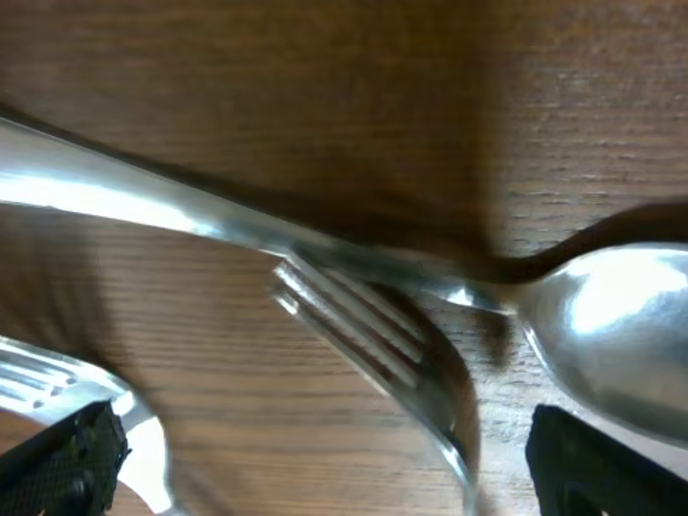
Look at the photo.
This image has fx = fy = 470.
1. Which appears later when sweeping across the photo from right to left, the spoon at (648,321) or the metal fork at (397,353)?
The metal fork
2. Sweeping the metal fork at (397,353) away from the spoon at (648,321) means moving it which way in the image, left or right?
Left
